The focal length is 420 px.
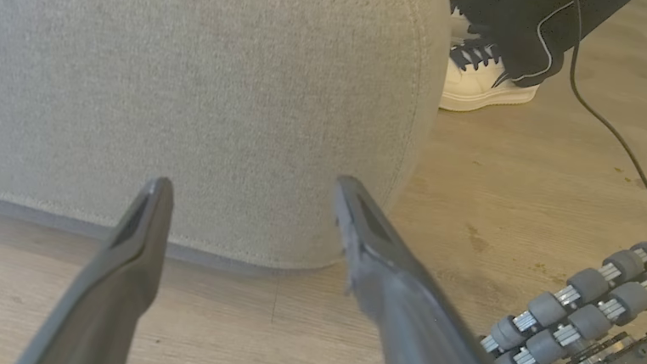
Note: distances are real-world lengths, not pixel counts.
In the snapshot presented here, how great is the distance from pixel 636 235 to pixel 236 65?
695mm

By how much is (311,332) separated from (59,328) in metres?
0.408

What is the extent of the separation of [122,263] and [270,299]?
0.398 m

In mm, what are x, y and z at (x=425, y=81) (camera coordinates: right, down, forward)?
(62, -62, 262)

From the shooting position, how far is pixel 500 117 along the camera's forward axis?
0.817 meters

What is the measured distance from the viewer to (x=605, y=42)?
1178 millimetres

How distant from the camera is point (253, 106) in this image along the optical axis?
23.4 centimetres

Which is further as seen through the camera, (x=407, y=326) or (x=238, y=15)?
(x=238, y=15)

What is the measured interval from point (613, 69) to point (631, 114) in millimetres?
200

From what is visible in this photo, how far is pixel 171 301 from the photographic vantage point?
426 mm

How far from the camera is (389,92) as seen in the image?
247 millimetres

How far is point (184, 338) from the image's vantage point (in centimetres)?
40.8

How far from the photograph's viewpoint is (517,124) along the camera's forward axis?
2.664ft

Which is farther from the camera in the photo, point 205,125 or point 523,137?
point 523,137

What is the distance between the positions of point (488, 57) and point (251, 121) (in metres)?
0.654

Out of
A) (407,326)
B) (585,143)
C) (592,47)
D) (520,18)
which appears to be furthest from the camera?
(592,47)

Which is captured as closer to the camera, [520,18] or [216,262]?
[216,262]

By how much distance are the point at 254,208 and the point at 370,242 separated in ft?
0.720

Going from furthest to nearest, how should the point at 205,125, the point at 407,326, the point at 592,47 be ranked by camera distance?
1. the point at 592,47
2. the point at 205,125
3. the point at 407,326

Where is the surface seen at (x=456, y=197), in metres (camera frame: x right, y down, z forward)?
(0.189, 0.021, 0.639)

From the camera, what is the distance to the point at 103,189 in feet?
0.970

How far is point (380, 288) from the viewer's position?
0.081 metres

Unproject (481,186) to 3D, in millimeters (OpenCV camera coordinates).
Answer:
(234, 5, 667)
